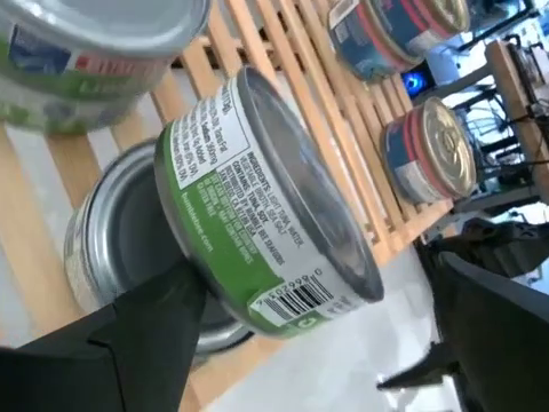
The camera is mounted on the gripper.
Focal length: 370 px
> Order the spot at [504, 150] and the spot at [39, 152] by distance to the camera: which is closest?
The spot at [39, 152].
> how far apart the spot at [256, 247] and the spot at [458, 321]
5cm.
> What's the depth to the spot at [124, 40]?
11cm.
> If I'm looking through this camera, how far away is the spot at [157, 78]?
14cm.
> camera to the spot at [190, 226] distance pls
9cm.
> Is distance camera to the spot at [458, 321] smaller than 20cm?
Yes.
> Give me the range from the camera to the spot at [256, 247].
9cm.
